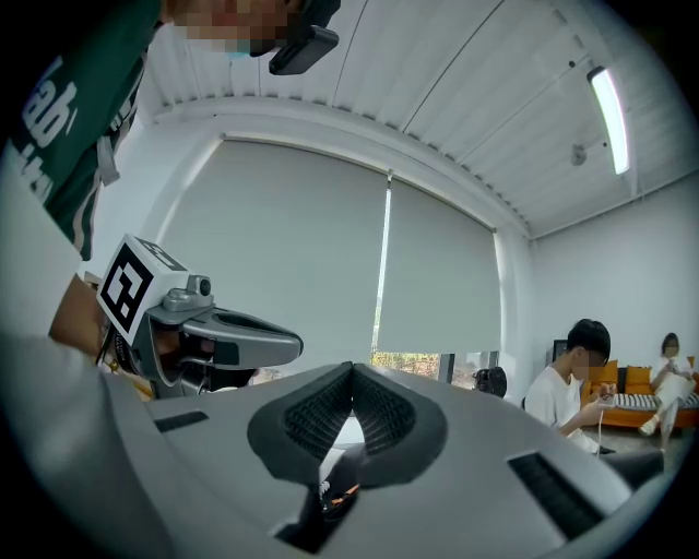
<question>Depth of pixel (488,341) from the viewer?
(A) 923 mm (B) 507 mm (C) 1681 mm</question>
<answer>(C) 1681 mm</answer>
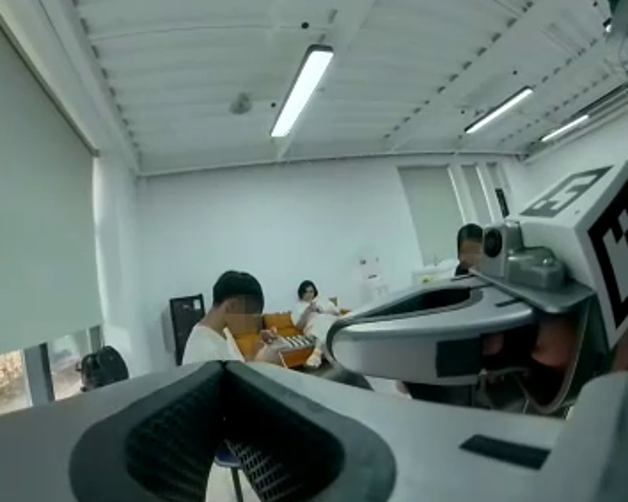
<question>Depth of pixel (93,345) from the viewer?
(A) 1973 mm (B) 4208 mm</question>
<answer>(A) 1973 mm</answer>
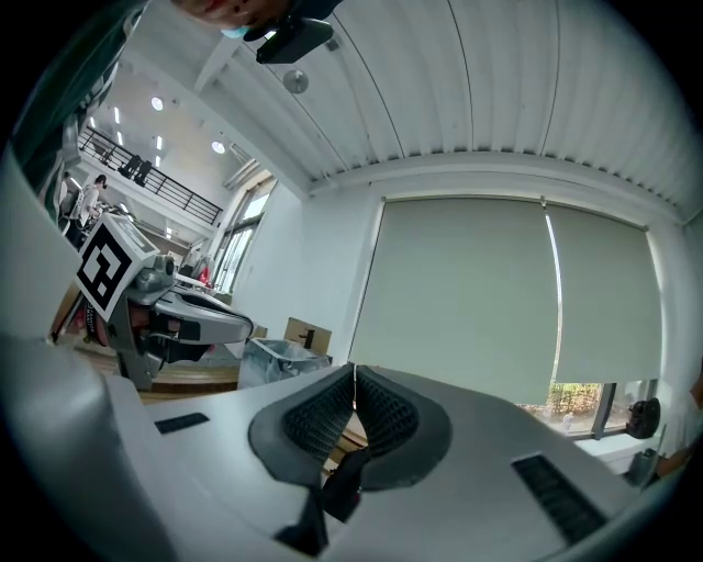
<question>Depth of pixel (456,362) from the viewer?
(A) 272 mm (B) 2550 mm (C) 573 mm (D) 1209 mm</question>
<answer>(D) 1209 mm</answer>
